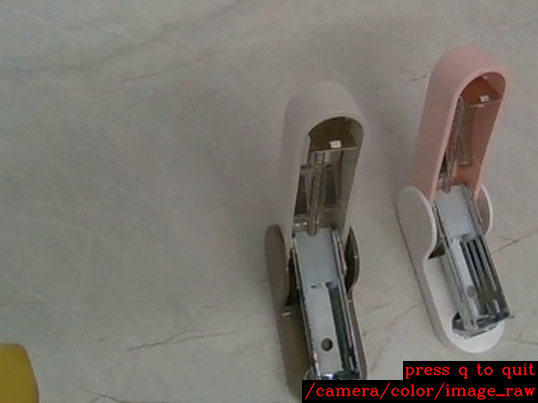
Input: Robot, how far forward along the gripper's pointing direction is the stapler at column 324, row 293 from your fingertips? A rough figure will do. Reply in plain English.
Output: 9 cm from the fingertips.
